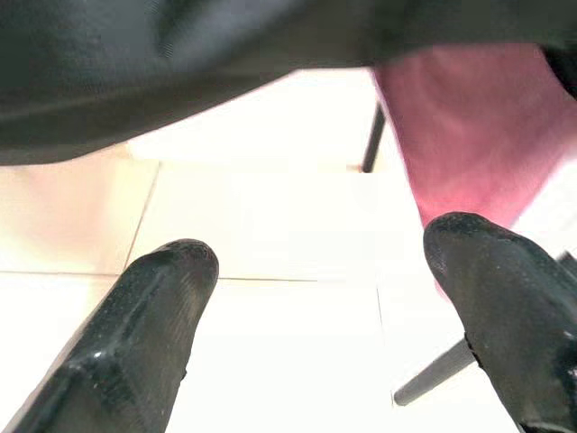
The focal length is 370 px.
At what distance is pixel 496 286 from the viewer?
70 mm

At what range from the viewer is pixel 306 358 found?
695 mm

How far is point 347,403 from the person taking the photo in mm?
645

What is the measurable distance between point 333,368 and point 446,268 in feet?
2.16

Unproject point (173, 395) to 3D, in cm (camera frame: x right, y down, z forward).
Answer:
(-2.3, 3.8, 7.4)

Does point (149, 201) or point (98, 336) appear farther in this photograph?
point (149, 201)

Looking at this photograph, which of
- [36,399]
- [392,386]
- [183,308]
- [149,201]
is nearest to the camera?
[36,399]

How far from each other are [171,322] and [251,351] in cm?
67.2

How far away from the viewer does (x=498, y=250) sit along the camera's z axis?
73 mm

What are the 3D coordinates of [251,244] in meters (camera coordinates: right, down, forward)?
(-0.085, 0.078, 0.851)

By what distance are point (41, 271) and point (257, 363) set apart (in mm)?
519

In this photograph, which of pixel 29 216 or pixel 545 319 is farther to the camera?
pixel 29 216

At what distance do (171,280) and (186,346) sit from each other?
0.02 meters

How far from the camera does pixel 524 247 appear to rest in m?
0.07

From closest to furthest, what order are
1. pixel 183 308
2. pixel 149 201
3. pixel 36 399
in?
pixel 36 399 < pixel 183 308 < pixel 149 201

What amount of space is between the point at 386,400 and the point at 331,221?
420 mm

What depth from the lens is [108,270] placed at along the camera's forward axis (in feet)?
2.60

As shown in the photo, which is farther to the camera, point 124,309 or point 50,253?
point 50,253

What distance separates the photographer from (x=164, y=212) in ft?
2.94

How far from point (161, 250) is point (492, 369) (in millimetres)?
76

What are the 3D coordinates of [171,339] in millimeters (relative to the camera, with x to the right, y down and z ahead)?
(-23, 25, 72)

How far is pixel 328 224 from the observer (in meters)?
0.91

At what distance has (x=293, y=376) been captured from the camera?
2.199 feet
